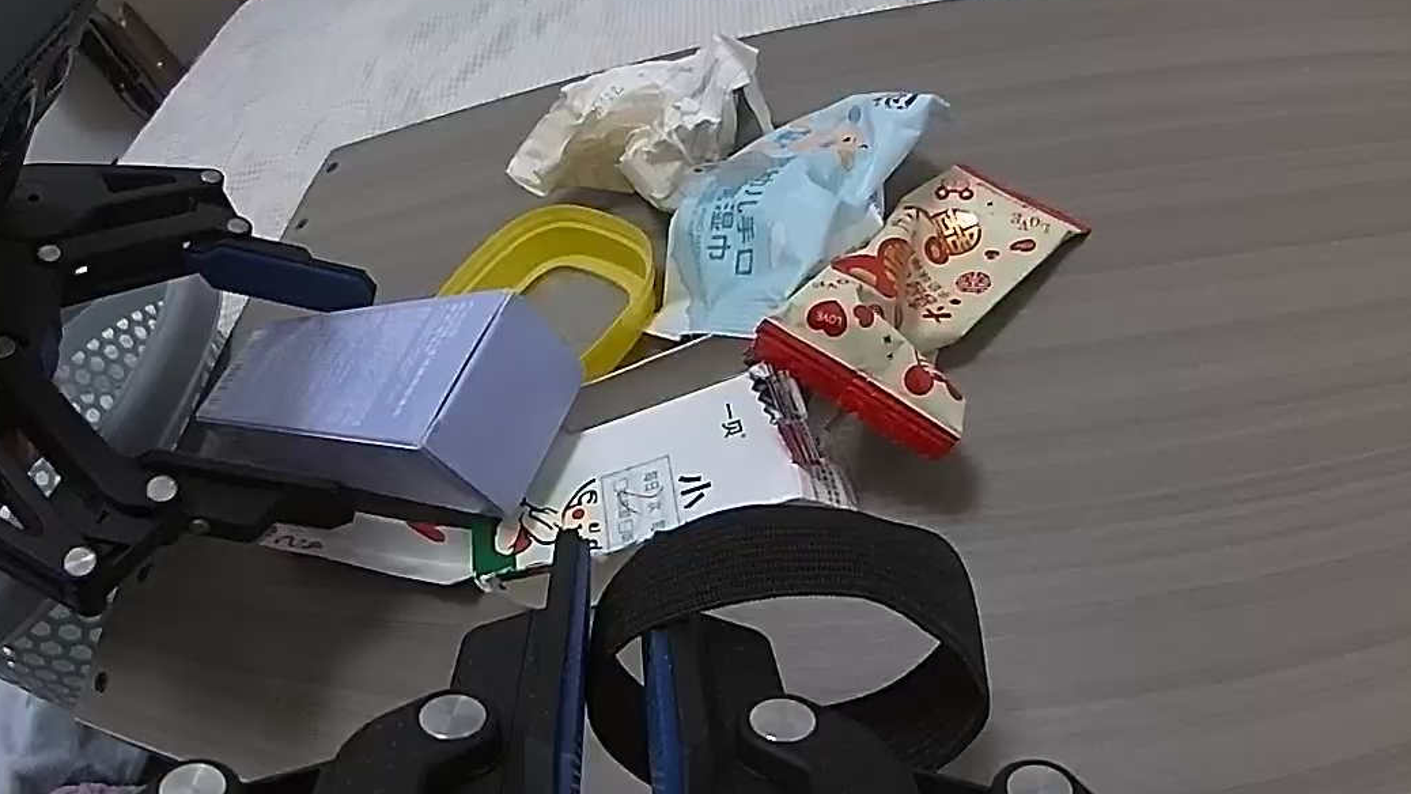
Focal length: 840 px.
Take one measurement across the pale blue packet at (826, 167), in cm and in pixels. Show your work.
Actual size ≈ 9.4 cm
Edges: (665, 302), (914, 94)
Size in the image = √((914 − 665)² + (302 − 94)²) = 324 px
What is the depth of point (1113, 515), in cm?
16.3
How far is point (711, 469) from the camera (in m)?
0.184
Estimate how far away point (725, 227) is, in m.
0.215
